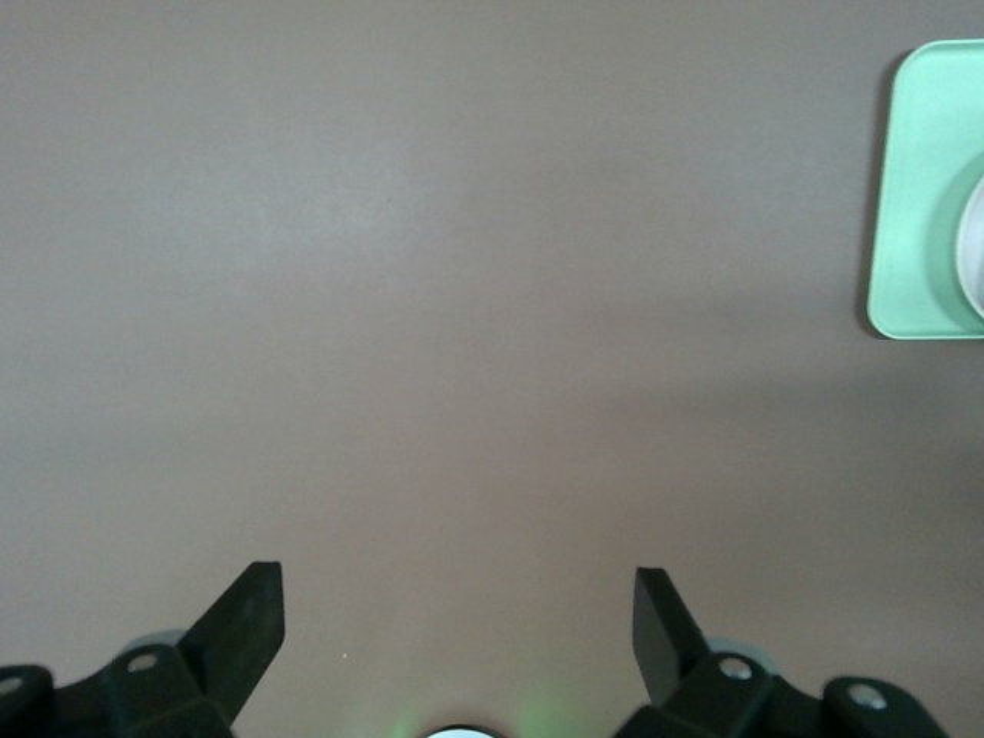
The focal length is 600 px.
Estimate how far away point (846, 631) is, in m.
0.653
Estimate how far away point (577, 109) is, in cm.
55.5
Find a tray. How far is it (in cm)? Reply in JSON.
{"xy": [934, 142], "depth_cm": 54.8}
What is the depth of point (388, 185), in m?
0.575
